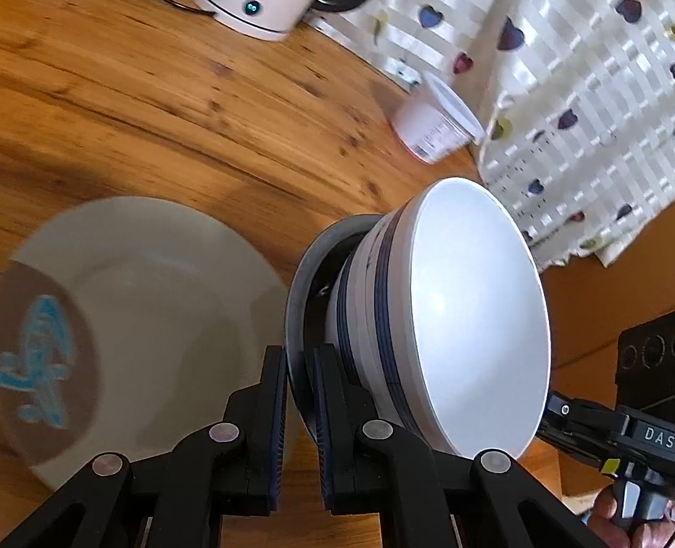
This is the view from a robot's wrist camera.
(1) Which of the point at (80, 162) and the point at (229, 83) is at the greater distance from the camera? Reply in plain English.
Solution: the point at (229, 83)
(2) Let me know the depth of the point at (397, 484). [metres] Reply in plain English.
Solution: Depth: 0.063 m.
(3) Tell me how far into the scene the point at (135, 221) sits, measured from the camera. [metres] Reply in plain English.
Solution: Maybe 0.161 m.
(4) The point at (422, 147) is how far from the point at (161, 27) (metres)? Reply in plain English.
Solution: About 0.353 m apart.
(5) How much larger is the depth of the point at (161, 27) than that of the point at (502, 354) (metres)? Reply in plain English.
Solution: The point at (161, 27) is 0.133 m farther back.
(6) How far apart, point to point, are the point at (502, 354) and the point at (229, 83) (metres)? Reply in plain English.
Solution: Roughly 0.316 m in a straight line.
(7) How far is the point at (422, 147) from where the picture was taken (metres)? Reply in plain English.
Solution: Estimated at 0.481 m.
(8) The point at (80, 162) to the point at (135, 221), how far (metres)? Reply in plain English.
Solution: About 0.075 m apart.
